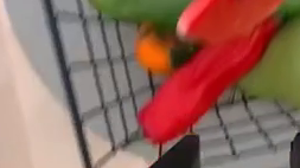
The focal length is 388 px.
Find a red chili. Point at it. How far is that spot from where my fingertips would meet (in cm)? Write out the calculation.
Where the fingertips would meet: at (241, 155), depth ~ 10.9 cm
Red chili: at (205, 78), depth ~ 27.6 cm
Ahead = object depth - fingertip depth = 27.6 - 10.9 = 16.7 cm
Right of the fingertips ~ -0.9 cm
Down from the fingertips ~ -2.7 cm
Straight-line distance = sqrt(ahead**2 + right**2 + down**2) = sqrt(16.7**2 + (-0.9)**2 + (-2.7)**2) = 16.9 cm
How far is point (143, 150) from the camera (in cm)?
33.2
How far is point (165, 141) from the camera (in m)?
0.283
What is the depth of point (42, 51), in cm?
32.0
